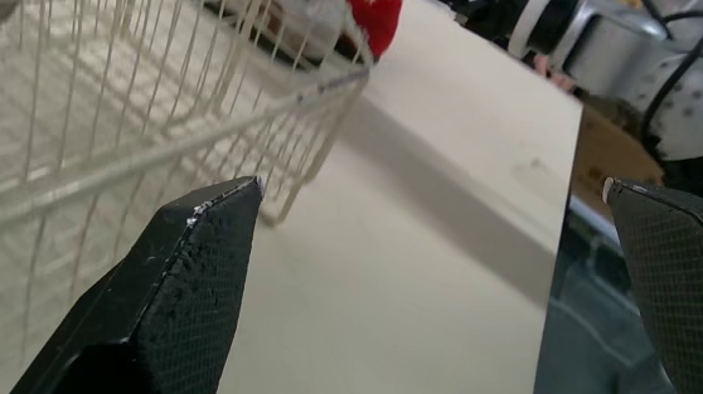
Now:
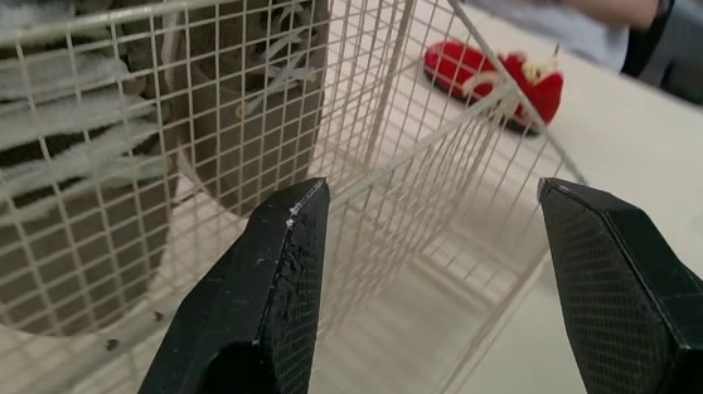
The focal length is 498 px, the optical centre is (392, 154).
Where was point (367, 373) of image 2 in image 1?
[40, 270]
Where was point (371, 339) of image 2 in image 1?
[66, 231]
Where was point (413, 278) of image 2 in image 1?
[159, 172]
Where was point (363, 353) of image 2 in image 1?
[46, 246]
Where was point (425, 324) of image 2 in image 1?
hidden
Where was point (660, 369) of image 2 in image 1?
on the gripper
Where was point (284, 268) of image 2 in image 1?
on the gripper
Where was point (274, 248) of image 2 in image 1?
on the gripper
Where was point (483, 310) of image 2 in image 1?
hidden
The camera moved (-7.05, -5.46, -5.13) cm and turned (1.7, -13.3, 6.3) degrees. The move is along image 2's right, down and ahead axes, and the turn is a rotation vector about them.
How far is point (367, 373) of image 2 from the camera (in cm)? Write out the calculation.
Match in image 1: (40, 270)
Lens distortion: too large to triangulate
Depth ≈ 26.7 cm
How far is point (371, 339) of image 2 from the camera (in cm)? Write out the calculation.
Match in image 1: (66, 231)
Lens distortion: small
Corrected for the turn = (66, 231) rotated by (-1.7, 13.3, -6.3) degrees = (220, 263)
Shift in x = 220 - 371 = -151 px
Pixels from centre = 220 - 392 = -172 px
Depth = (focal length × move right - pixels from centre × move ahead) / shift = (498 × (-7.05) - (-172) × (-5.13)) / (-151) = (-3510.9 - 882.36) / (-151) = -4393.26 / (-151) = 29.1 cm
